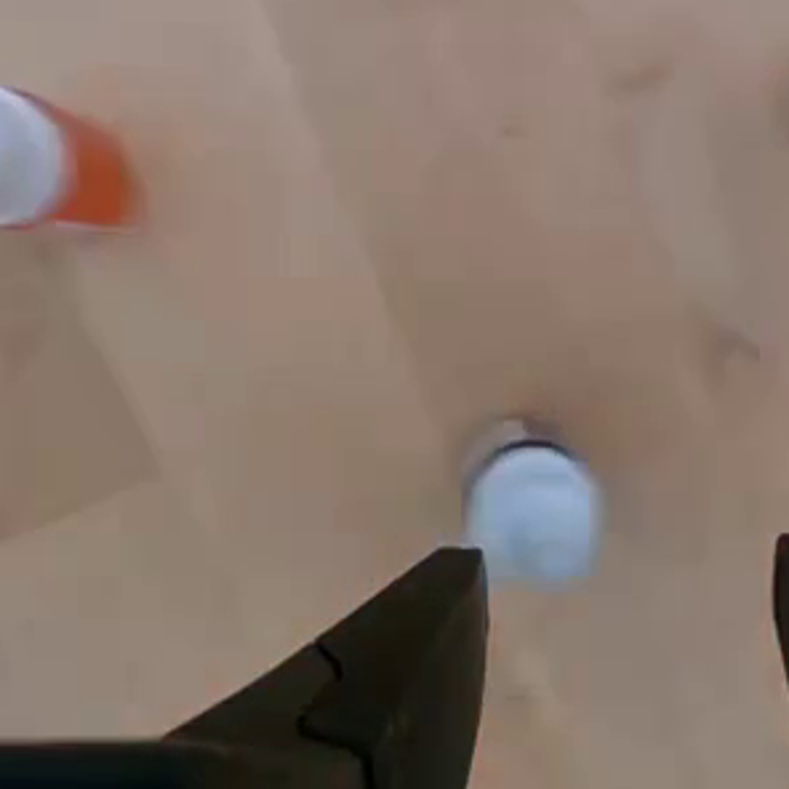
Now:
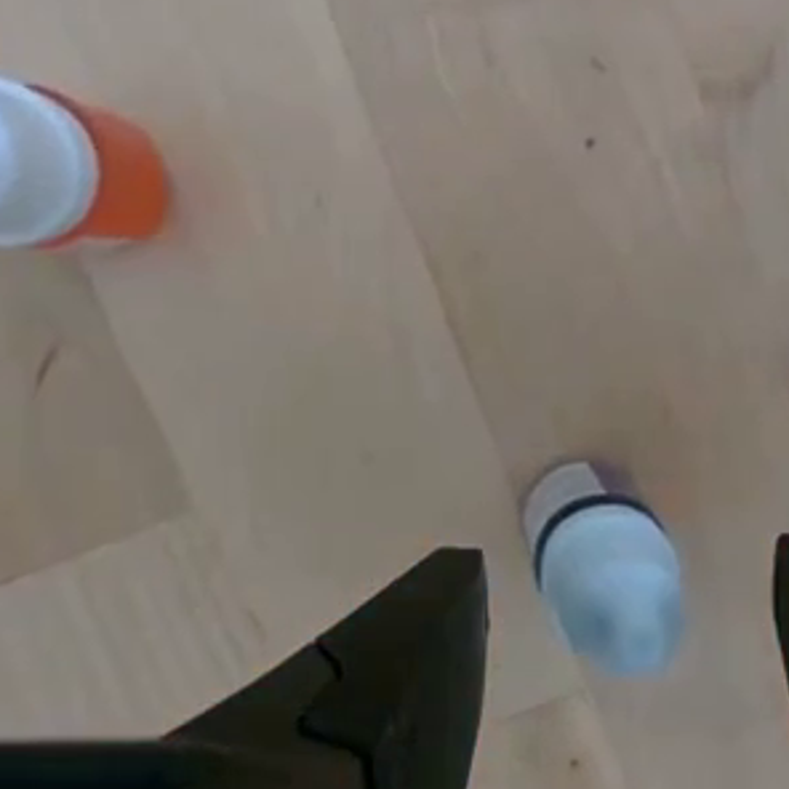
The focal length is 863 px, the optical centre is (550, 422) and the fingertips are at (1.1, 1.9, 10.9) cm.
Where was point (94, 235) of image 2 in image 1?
[66, 220]
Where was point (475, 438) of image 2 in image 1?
[415, 399]
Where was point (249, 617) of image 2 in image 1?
[217, 574]
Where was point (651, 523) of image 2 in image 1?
[572, 463]
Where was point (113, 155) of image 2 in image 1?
[82, 152]
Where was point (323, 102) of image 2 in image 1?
[265, 97]
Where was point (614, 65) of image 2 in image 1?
[528, 60]
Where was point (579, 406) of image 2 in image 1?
[510, 369]
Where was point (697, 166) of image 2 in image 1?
[608, 151]
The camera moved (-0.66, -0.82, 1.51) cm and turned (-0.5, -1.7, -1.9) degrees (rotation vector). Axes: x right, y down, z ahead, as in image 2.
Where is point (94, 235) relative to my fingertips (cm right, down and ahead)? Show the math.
Match in image 1: (66, 220)
Lens distortion: small
Corrected for the turn = (66, 220) rotated by (0.5, 1.7, 1.9) degrees = (105, 200)
Disparity in y = 200 - 235 = -35 px
Pixels from centre = 200 - 422 = -222 px
Depth = (focal length · move down - pixels from centre · move ahead) / disparity = (863 · (-0.82) - (-222) · 1.51) / (-35) = (-707.66 - (-335.22)) / (-35) = -372.44 / (-35) = 10.6 cm
Right of the camera = (x - centre x) · depth / focal length = (94 - 550) · 10.6 / 863 = -5.6 cm
Down from the camera = (y - centre y) · depth / focal length = (235 - 422) · 10.6 / 863 = -2.3 cm
From the fingertips = (right, down, depth) - fingertips = (-5.6, -2.3, 10.6) - (1.1, 1.9, 10.9) = (-6.7, -4.2, -0.3) cm
Between the fingers? no
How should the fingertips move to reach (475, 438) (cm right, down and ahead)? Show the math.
Match in image 1: (415, 399)
Lens distortion: small
Corrected for the turn = (415, 399) rotated by (0.5, 1.7, 1.9) degrees = (442, 388)
Disparity in y = 388 - 438 = -50 px
Pixels from centre = 388 - 422 = -34 px
Depth = (focal length · move down - pixels from centre · move ahead) / disparity = (863 · (-0.82) - (-34) · 1.51) / (-50) = (-707.66 - (-51.34)) / (-50) = -656.32 / (-50) = 13.1 cm
Right of the camera = (x - centre x) · depth / focal length = (475 - 550) · 13.1 / 863 = -1.1 cm
Down from the camera = (y - centre y) · depth / focal length = (438 - 422) · 13.1 / 863 = 0.2 cm
From the fingertips = (right, down, depth) - fingertips = (-1.1, 0.2, 13.1) - (1.1, 1.9, 10.9) = (-2.2, -1.7, 2.2) cm
Between the fingers? no
